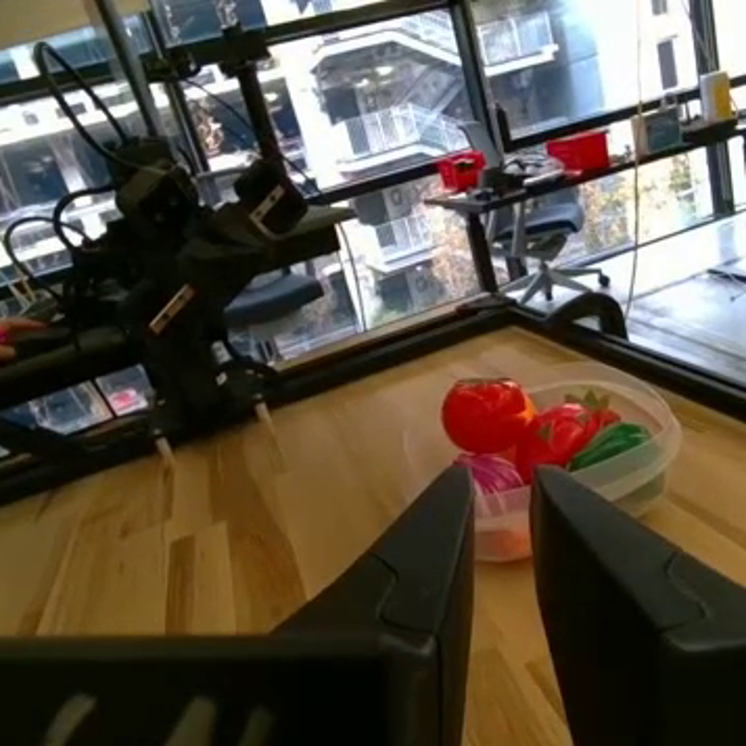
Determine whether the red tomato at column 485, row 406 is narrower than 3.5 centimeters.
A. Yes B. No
B.
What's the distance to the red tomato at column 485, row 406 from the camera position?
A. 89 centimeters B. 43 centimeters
B.
